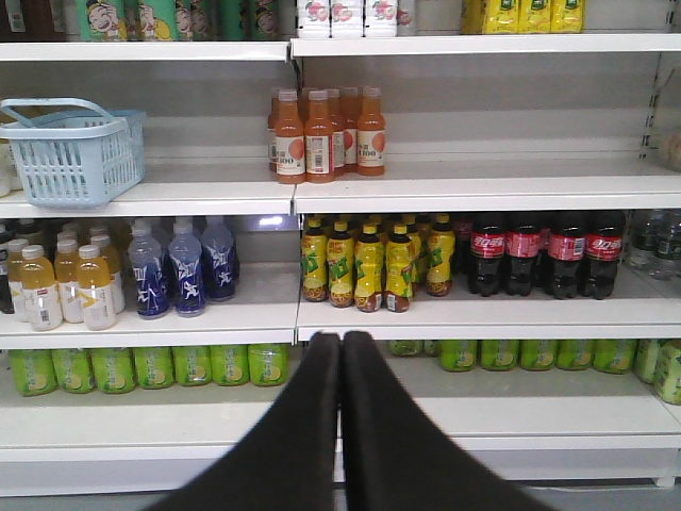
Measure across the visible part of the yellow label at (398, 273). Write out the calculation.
Real span ≈ 12.0 cm
Edge pixels: (397, 294), (400, 243)
Apparent span = sqrt((400 - 397)^2 + (294 - 243)^2) = 51 px
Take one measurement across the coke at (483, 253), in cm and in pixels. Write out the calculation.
Real span ≈ 7.3 cm
Edge pixels: (471, 252), (503, 255)
Apparent span = sqrt((503 - 471)^2 + (255 - 252)^2) = 32 px
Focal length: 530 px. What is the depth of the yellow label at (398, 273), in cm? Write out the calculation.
Distance from the camera = focal length * real span / apparent span = 530 * 12.0 / 51 = 124.7 cm
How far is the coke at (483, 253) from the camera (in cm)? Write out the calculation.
Distance from the camera = focal length * real span / apparent span = 530 * 7.3 / 32 = 120.9 cm
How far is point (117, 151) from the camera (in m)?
1.041
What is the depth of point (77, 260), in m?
1.150
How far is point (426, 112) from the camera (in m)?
1.342
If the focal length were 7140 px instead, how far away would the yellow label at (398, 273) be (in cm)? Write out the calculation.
Distance from the camera = focal length * real span / apparent span = 7140 * 12.0 / 51 = 1680.0 cm
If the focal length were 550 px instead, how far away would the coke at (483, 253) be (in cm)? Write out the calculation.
Distance from the camera = focal length * real span / apparent span = 550 * 7.3 / 32 = 125.5 cm
